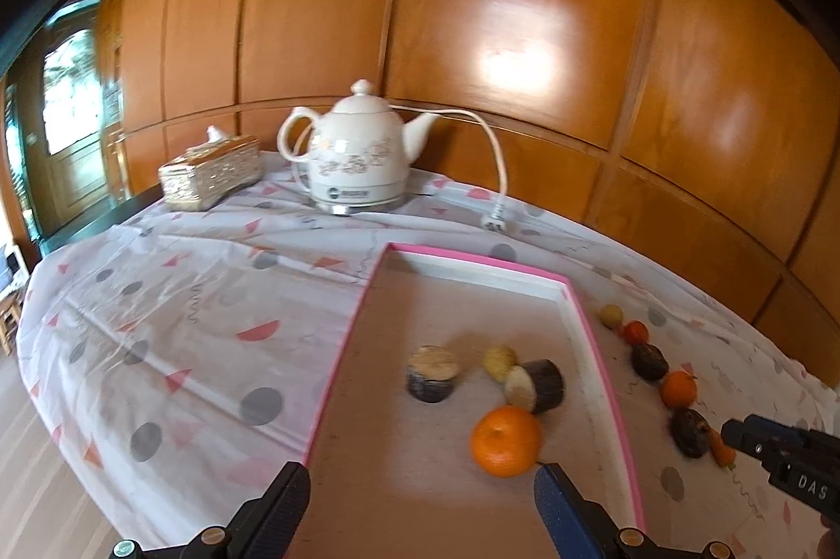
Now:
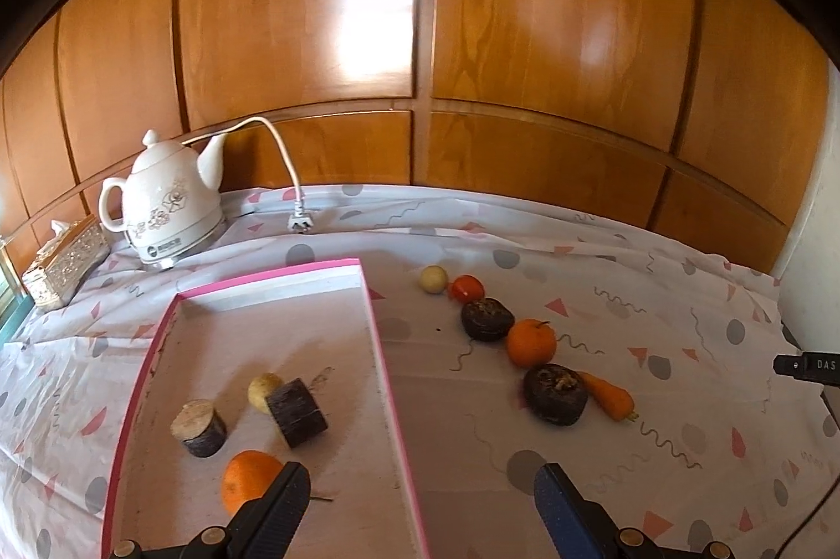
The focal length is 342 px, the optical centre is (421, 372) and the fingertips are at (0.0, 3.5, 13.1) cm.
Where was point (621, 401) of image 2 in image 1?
[728, 452]
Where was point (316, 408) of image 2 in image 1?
[561, 389]
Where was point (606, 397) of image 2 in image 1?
[719, 446]
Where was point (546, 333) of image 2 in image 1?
[693, 386]
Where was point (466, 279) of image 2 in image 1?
[638, 325]
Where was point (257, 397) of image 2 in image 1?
[498, 364]
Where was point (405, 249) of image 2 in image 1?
[587, 282]
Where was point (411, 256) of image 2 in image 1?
[590, 289]
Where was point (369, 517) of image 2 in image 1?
[582, 488]
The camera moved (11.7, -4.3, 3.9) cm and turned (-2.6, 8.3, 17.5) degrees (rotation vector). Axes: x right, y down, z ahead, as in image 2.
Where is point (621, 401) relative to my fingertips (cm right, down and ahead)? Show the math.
Same point in image 1: (728, 452)
Lens distortion: too large to triangulate
Depth ≈ 22.1 cm
Right of the camera ≈ 14.9 cm
Down from the camera ≈ 2.1 cm
From the fingertips = (right, down, depth) - fingertips = (14.9, 2.1, 22.1) - (0.0, 3.5, 13.1) = (14.9, -1.4, 9.0) cm
Between the fingers? no
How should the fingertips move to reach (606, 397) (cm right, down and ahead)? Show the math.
Same point in image 1: (719, 446)
Lens distortion: too large to triangulate
Depth ≈ 22.8 cm
Right of the camera ≈ 13.8 cm
Down from the camera ≈ 1.9 cm
From the fingertips = (right, down, depth) - fingertips = (13.8, 1.9, 22.8) - (0.0, 3.5, 13.1) = (13.8, -1.6, 9.7) cm
Between the fingers? no
